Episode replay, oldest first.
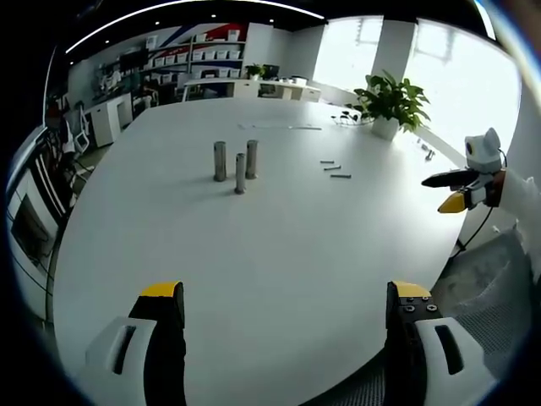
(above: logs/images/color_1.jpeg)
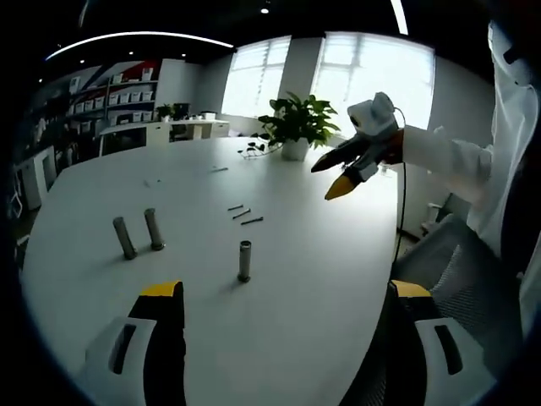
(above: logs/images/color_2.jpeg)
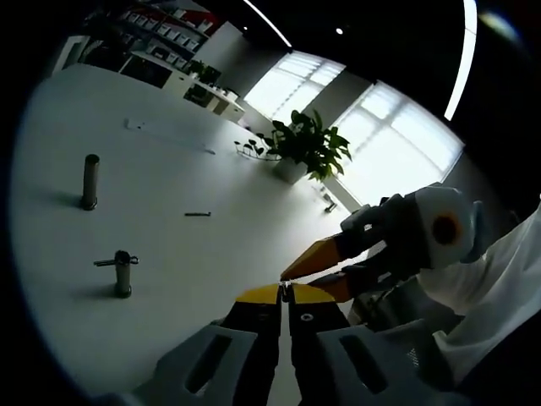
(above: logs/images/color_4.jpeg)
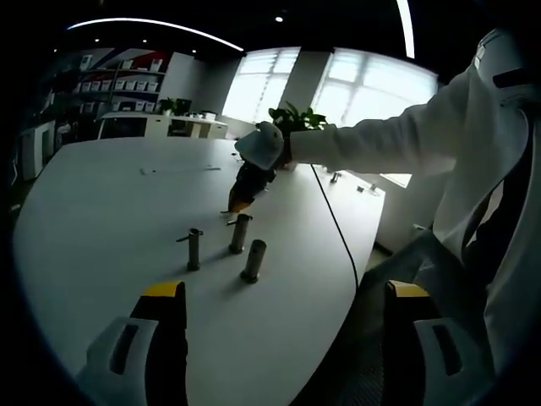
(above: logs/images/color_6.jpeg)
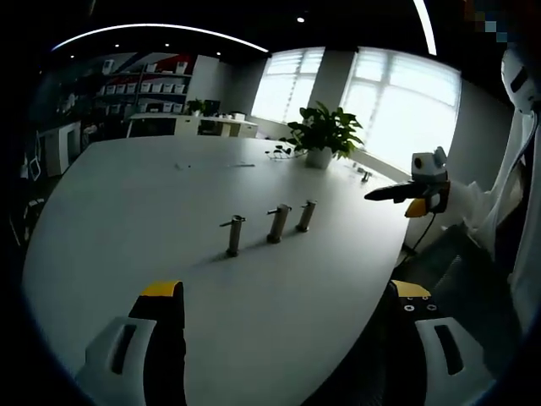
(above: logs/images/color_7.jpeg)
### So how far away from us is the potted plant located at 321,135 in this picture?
Roughly 83 centimeters.

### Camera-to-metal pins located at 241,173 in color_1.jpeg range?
Roughly 25 centimeters.

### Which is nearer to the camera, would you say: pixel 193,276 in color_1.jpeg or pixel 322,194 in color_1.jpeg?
Pixel 193,276 in color_1.jpeg.

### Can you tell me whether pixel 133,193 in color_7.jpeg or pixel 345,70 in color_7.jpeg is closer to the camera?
Pixel 133,193 in color_7.jpeg.

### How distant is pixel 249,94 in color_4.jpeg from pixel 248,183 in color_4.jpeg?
Roughly 412 centimeters.

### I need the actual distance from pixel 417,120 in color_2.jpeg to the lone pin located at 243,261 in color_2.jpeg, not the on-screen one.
Roughly 252 centimeters.

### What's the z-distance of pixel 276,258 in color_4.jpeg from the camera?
Roughly 34 centimeters.

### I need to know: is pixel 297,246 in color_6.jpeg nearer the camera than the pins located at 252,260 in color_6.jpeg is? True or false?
False.

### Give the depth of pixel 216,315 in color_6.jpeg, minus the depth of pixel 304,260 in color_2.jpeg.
-11 centimeters.

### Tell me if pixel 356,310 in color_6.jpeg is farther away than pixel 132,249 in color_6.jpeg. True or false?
True.

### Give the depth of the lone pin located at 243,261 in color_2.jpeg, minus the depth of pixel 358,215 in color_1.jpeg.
-7 centimeters.

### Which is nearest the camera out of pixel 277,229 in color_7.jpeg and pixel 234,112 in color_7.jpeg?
Pixel 277,229 in color_7.jpeg.

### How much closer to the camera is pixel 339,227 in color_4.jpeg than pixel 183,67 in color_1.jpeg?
227 centimeters.

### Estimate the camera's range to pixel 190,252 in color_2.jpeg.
Roughly 24 centimeters.

